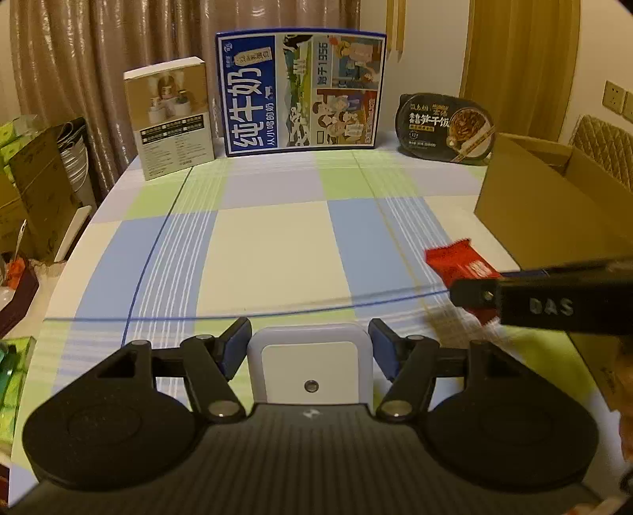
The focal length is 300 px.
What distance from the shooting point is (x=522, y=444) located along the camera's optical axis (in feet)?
0.128

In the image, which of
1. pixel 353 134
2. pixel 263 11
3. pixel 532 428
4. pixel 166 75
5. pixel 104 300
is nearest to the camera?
pixel 532 428

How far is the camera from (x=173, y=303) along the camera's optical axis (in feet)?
0.851

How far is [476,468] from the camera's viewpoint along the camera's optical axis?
0.037 metres

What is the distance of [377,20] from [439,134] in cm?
76.5

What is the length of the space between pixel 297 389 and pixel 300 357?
14mm

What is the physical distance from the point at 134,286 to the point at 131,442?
0.275 meters

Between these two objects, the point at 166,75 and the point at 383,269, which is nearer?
the point at 383,269

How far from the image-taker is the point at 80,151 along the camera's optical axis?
3.161ft

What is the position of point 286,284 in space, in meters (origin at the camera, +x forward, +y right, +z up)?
(0.284, -0.024, -0.031)

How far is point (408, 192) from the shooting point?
418 millimetres

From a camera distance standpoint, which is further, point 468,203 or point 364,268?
point 468,203

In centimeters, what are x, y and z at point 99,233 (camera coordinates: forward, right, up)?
(33.2, -29.2, 2.6)

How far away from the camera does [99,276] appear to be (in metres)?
0.277

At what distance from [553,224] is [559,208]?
0.064 ft

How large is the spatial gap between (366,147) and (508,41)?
0.526 metres

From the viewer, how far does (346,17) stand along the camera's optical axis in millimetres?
1020

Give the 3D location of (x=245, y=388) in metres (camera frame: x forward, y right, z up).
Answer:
(0.199, -0.049, -0.101)

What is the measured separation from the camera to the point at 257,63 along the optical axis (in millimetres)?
390

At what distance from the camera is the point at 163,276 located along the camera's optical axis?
0.934 ft

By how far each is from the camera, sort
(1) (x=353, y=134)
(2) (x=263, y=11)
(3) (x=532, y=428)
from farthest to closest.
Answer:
(2) (x=263, y=11), (1) (x=353, y=134), (3) (x=532, y=428)

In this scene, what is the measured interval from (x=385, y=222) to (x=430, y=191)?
12.4 cm

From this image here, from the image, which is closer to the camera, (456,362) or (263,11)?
(456,362)
